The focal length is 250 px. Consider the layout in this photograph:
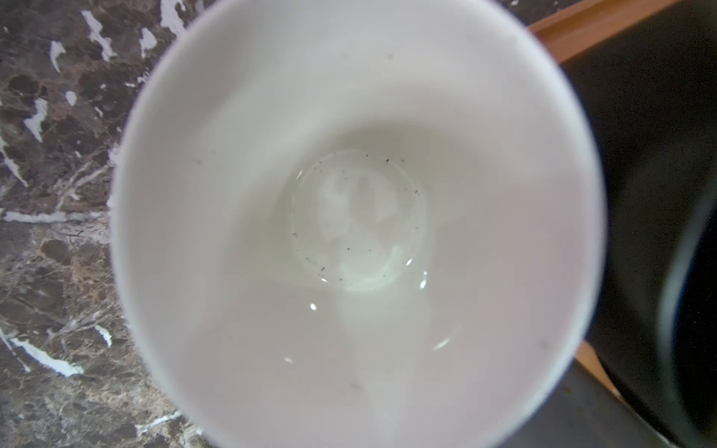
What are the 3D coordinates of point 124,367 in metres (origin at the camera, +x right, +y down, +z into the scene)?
(-0.158, 0.095, 0.176)

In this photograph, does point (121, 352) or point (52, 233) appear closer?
point (52, 233)

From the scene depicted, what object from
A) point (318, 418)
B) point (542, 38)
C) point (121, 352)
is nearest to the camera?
point (318, 418)

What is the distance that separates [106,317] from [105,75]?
13.9 centimetres

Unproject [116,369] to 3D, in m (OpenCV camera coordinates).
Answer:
(-0.165, 0.097, 0.177)

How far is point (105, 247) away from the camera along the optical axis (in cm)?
15.2

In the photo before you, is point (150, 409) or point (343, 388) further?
point (150, 409)

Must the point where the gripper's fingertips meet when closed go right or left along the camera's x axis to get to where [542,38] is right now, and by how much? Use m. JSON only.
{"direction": "right", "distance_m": 0.083}

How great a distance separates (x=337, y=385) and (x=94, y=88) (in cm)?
17.5

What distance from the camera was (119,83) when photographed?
127 millimetres

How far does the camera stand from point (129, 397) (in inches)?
7.25

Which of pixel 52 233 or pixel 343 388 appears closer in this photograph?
pixel 343 388

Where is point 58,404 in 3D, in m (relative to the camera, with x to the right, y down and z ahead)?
(-0.219, 0.128, 0.189)

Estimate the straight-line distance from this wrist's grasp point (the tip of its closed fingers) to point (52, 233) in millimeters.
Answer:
192

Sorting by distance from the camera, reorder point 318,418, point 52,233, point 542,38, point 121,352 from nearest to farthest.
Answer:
point 318,418 < point 542,38 < point 52,233 < point 121,352

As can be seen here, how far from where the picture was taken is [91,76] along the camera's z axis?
126 mm

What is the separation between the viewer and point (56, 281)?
0.523 ft

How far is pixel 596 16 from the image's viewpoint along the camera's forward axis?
0.107m

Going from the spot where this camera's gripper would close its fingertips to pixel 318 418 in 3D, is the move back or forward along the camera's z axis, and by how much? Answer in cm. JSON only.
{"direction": "back", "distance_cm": 3.7}

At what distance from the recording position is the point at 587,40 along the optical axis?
0.111 m

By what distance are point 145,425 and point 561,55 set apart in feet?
1.112

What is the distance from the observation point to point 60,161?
0.139 meters

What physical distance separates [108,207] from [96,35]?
0.082 m

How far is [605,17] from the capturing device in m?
0.107

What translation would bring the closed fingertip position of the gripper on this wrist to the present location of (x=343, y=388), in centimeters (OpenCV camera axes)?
(-0.1, -1.1, -3.0)

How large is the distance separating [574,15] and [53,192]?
0.889 feet

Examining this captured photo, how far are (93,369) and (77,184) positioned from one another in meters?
0.126
